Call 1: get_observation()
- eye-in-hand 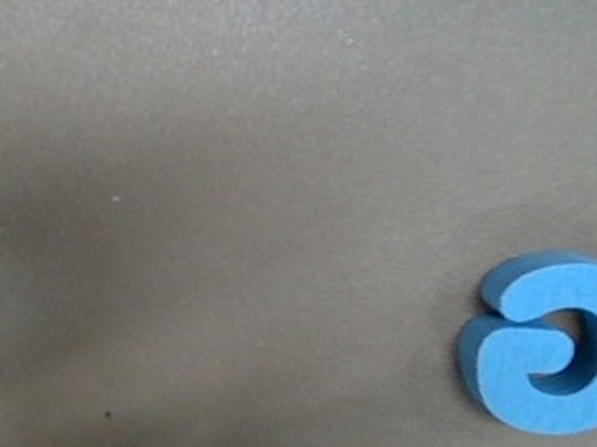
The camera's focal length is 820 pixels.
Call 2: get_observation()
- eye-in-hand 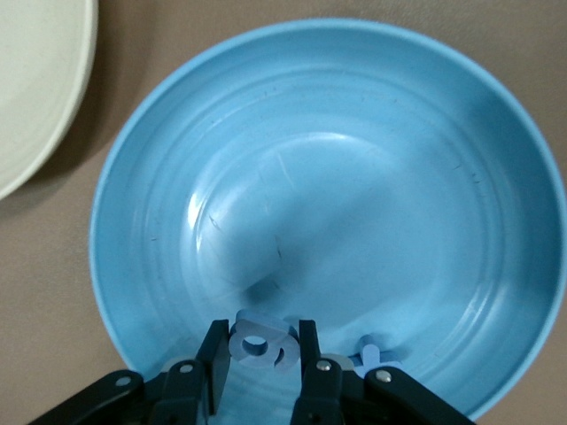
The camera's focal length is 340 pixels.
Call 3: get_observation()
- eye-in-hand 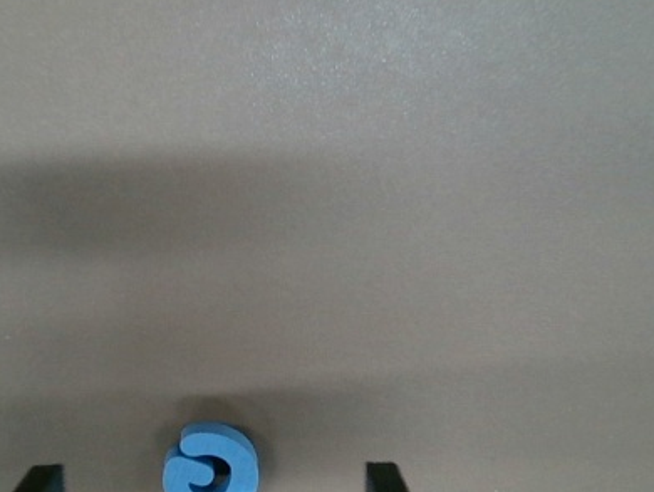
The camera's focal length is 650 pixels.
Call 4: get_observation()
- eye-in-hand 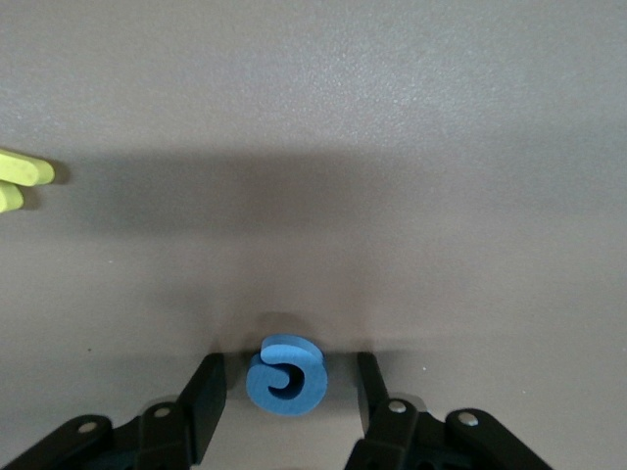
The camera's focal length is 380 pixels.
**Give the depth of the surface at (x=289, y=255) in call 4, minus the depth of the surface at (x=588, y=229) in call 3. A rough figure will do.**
-3 inches.

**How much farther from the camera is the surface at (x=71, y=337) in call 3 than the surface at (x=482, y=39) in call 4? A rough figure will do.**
3 inches.

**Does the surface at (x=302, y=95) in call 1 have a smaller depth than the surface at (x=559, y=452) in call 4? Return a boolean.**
True

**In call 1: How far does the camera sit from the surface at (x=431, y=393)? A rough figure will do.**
6 inches.

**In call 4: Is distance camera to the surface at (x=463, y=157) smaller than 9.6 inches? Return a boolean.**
True

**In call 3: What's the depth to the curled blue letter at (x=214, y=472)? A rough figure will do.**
8 inches.

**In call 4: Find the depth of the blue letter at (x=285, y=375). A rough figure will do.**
6 inches.

